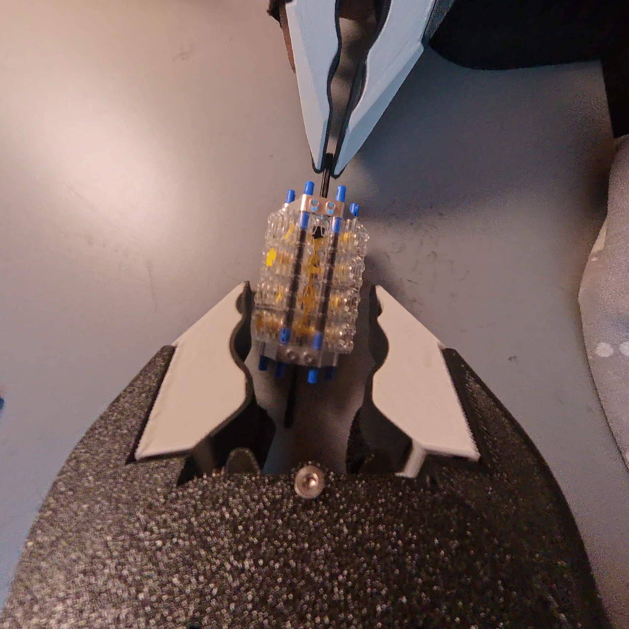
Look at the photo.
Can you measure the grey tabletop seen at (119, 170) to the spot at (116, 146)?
Close to 1.7 centimetres.
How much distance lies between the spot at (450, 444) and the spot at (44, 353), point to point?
Approximately 19.1 centimetres.
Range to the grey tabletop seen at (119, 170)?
It's about 16.2 centimetres away.
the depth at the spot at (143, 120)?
Approximately 17.0 centimetres.
